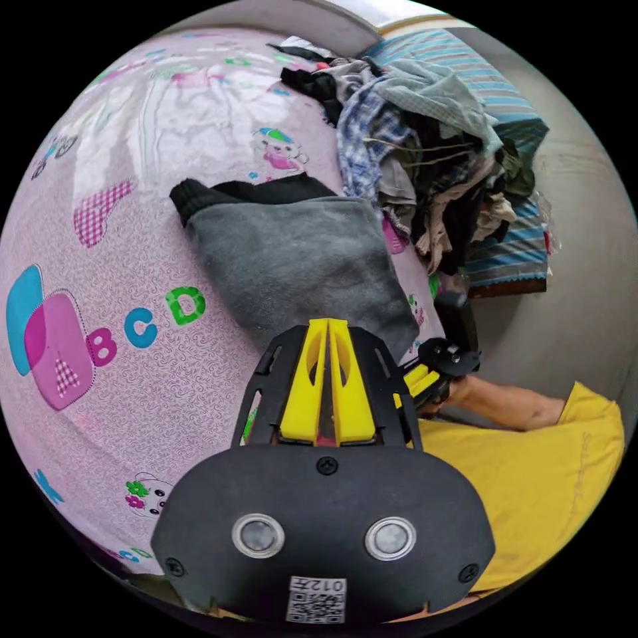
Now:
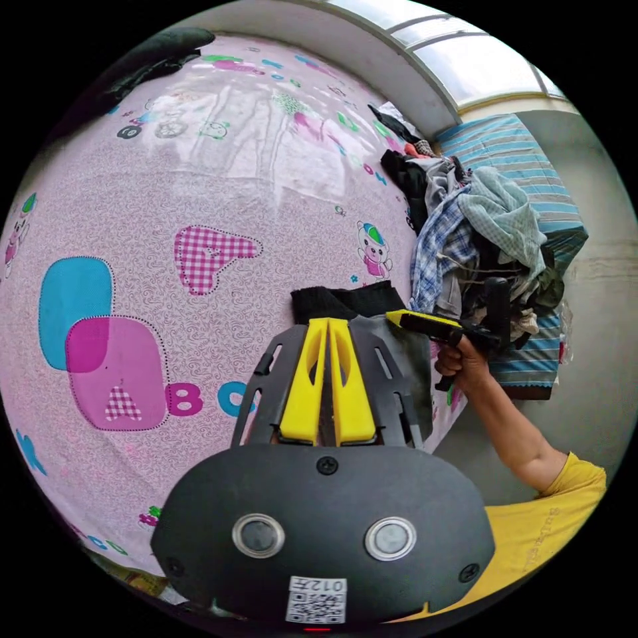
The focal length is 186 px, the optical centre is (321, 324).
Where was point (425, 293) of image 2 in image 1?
[359, 178]
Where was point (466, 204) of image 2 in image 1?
[384, 87]
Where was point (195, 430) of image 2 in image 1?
[119, 377]
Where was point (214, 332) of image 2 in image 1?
[109, 270]
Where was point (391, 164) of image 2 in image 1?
[293, 79]
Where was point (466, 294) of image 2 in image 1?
[417, 179]
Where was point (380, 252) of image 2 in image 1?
[288, 149]
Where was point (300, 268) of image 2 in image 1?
hidden
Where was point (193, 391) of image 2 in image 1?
[106, 335]
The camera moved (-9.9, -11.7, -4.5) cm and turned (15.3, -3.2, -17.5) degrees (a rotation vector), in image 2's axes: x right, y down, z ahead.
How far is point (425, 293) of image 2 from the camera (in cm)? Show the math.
Same point in image 1: (359, 178)
Lens distortion: too large to triangulate
Depth ≈ 49.9 cm
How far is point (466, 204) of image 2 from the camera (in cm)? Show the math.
Same point in image 1: (384, 87)
Lens distortion: too large to triangulate
Depth ≈ 43.3 cm
